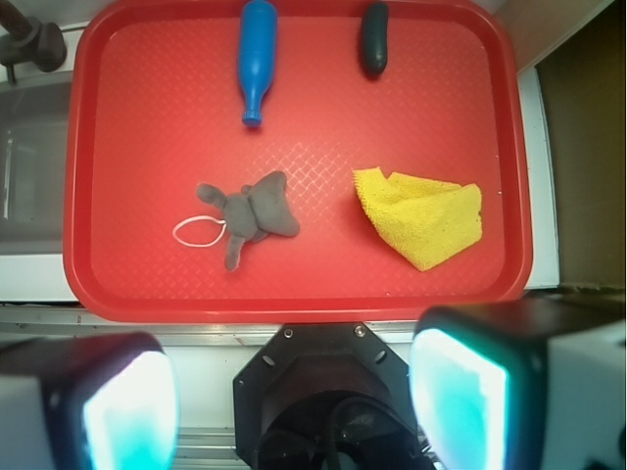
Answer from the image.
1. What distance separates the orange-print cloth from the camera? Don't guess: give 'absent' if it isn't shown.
absent
2. Point to any tray, then give the depth in cm. Don't guess: give 'absent' if it isn't shown.
147,284, 28.1 cm
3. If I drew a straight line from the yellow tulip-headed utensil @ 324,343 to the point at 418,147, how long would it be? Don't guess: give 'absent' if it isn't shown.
absent
4. The point at 584,218 to the crumpled yellow cloth @ 422,214, how far? Don't guess: give 'absent' if it isn't shown.
It comes to 16.0 cm.
5. The point at 550,83 from the dark green capsule @ 373,37, distance? Don't guess: give 'absent' if it isn't shown.
Around 17.4 cm.
6. Is the camera more than 40 cm away from the point at 359,167?
no
7. Give the depth of the point at 228,408 relative to the camera.
Somewhere near 28.2 cm.
8. Find the bottle and give the pixel. Don't guess: give 'absent' if it isn't shown.
257,57
